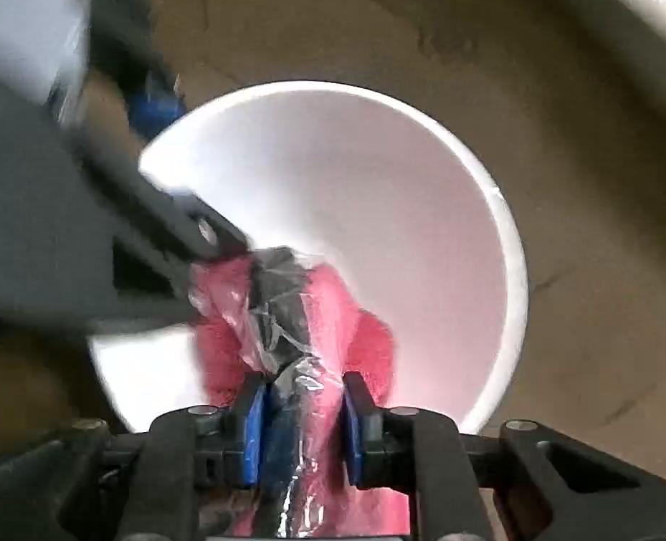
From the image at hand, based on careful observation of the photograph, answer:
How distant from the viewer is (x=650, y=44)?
0.31 meters

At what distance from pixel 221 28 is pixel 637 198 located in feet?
0.94

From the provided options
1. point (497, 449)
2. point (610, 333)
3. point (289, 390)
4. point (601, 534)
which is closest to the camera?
point (601, 534)

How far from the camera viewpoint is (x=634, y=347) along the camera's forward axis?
270 mm

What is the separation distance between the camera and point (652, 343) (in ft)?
0.88

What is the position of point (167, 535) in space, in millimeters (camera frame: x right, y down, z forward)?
(-21, 33, 59)

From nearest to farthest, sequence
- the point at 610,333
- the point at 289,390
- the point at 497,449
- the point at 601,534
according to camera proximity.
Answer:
the point at 601,534 → the point at 497,449 → the point at 289,390 → the point at 610,333

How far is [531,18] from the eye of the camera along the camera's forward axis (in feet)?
1.01

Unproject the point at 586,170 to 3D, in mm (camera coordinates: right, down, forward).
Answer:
(156, -62, 302)

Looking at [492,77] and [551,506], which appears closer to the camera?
[551,506]

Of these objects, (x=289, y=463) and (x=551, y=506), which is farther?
(x=289, y=463)

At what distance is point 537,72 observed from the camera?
31.0cm

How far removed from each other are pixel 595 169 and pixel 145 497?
31.5cm

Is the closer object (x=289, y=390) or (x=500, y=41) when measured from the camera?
(x=289, y=390)

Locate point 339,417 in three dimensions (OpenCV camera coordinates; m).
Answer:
(0.002, 0.033, 0.119)

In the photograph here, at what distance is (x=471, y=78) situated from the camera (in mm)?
311

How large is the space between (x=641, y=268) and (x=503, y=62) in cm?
15.2

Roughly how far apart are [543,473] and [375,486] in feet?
0.12

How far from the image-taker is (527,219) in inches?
11.68

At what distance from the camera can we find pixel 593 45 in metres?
0.31

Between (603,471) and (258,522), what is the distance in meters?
0.07

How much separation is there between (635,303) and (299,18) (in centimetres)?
27.0

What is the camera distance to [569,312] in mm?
280
